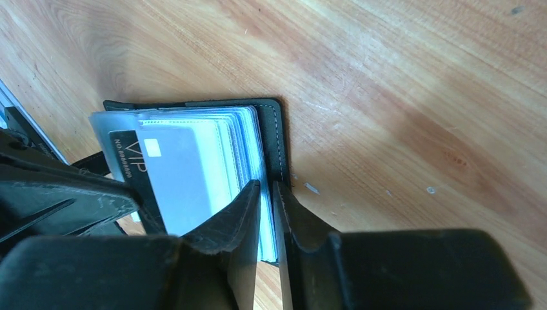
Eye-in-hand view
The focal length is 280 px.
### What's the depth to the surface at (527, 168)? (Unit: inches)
3.6 inches

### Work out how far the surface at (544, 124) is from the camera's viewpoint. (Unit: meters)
0.085 meters

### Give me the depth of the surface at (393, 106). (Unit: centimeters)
10.8 centimeters

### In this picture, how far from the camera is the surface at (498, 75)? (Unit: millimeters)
87 millimeters

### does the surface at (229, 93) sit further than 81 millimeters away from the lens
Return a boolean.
true

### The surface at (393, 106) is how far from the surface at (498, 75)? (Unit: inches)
1.3 inches

